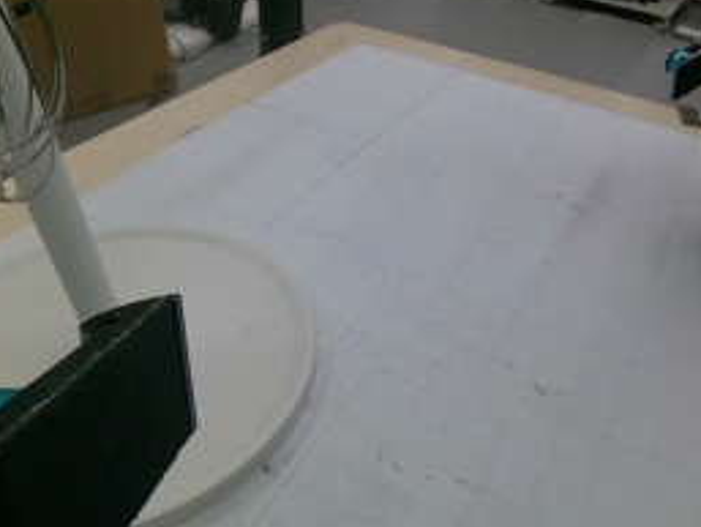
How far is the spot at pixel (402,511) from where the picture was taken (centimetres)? 26 cm
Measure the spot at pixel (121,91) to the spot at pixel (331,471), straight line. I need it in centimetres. 195 cm
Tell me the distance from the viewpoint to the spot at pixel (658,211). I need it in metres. 0.45 m
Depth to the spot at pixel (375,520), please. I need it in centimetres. 25 cm
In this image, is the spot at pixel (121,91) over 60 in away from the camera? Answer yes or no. Yes
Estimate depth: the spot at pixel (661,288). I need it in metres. 0.38 m
